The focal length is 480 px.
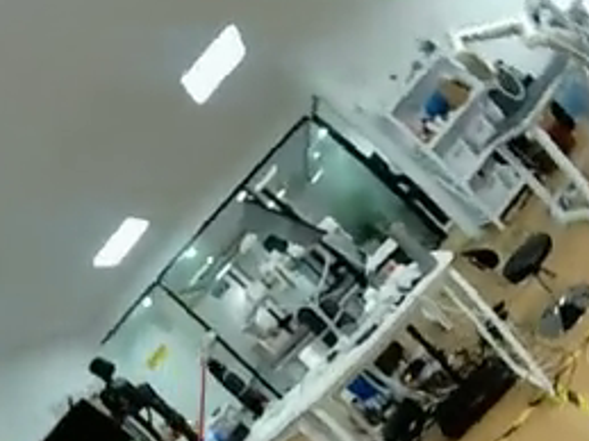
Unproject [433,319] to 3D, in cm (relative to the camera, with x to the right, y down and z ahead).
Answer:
(108.6, 70.8, 355.6)

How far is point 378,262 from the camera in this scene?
6.676 feet

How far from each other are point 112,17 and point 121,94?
2.190 ft

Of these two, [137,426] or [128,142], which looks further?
[128,142]

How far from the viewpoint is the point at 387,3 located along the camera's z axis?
4.466m

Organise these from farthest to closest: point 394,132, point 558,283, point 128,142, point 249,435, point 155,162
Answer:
point 394,132, point 155,162, point 128,142, point 558,283, point 249,435

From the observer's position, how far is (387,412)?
108.26 inches

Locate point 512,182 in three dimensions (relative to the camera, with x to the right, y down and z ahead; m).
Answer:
(1.994, -0.437, 4.079)

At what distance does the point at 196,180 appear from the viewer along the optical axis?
5.035 m

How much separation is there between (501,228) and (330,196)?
7.720 ft

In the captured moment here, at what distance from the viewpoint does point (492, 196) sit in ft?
13.564

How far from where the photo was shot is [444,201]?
184.97 inches

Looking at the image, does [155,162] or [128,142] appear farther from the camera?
[155,162]

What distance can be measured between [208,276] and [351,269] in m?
3.292

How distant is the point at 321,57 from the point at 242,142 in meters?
1.338

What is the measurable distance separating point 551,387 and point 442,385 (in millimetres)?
1037

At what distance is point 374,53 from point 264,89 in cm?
114.4

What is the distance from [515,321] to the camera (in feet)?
8.258

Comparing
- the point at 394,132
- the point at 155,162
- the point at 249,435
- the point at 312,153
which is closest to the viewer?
the point at 249,435

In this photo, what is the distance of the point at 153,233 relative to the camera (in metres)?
5.108

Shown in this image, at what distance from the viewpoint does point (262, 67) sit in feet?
13.991

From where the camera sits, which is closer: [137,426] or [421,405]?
[421,405]

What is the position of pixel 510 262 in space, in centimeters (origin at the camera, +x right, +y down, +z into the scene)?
(106.2, 14.6, 218.4)
